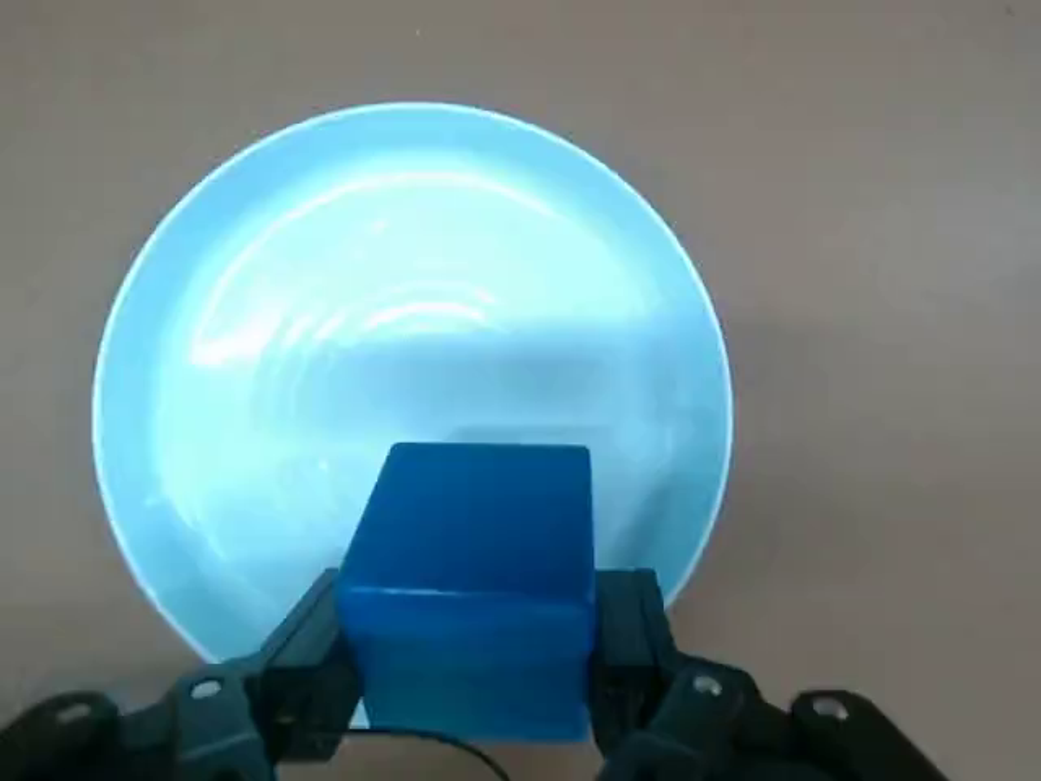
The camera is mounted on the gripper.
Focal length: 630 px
> Set the gripper width for the blue cube: how wide is it? I need it in centimetres. Digits only.
4.5
> Depth-wise, the blue plate or the blue cube: which comes first?
blue cube
> Can you estimate how far the blue cube located at (x=472, y=588) is from the blue plate located at (x=409, y=311)? I need it in centimetres. Digits only.
11.1
